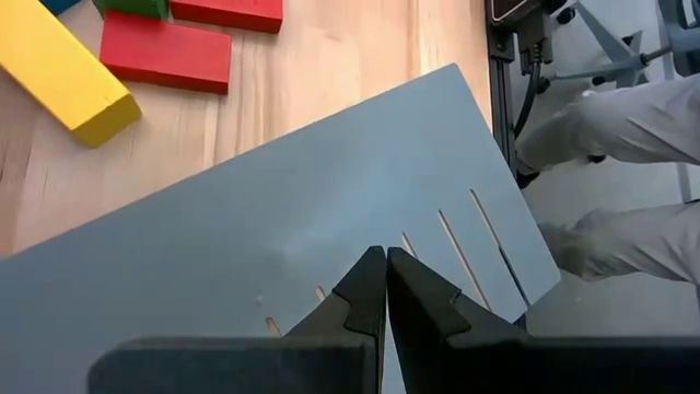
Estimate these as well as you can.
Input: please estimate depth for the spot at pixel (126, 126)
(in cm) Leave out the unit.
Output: 18.3
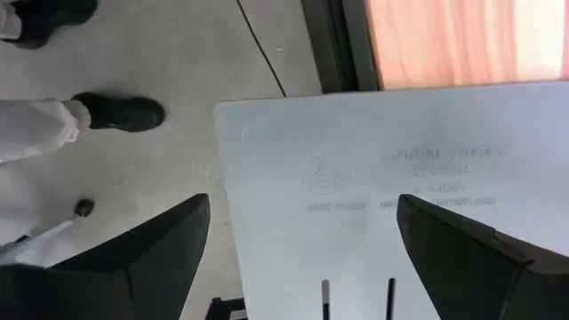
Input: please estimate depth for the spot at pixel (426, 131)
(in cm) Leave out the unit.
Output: 10.4
